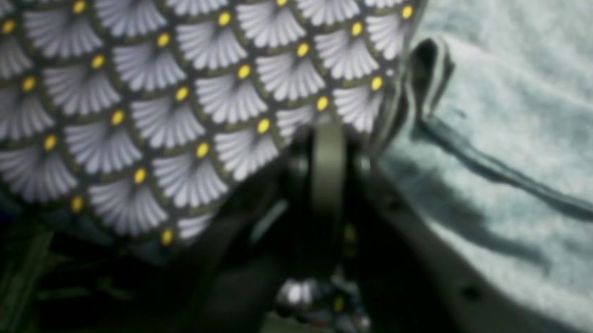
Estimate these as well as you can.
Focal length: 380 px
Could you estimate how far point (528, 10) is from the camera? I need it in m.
0.185 m
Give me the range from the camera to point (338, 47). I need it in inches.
7.1 in
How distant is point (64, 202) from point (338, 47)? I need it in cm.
13.8 cm
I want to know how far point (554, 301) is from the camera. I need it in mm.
158 mm
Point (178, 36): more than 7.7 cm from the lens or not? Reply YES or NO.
YES
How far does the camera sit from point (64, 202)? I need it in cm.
16.4 cm
